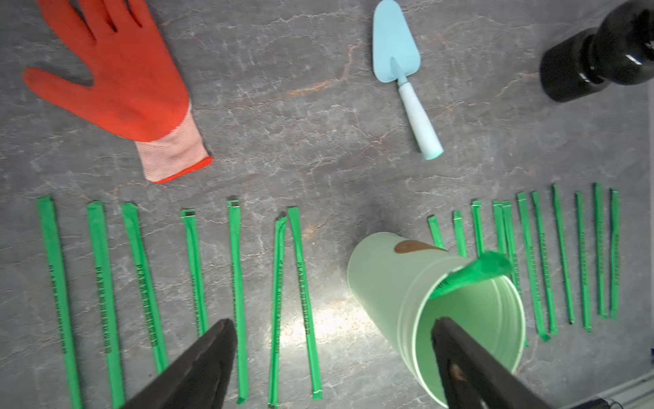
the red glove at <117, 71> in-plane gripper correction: 0.23 metres to the left, 0.09 metres up
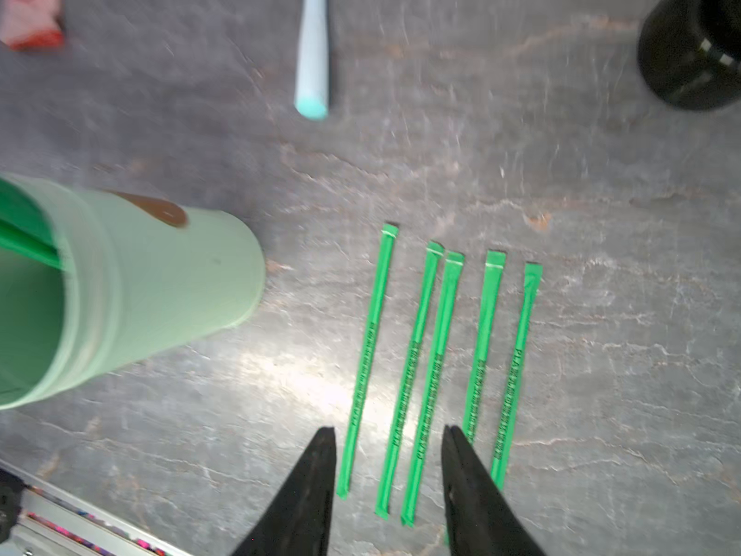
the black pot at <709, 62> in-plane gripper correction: 0.20 metres to the right, 0.11 metres up
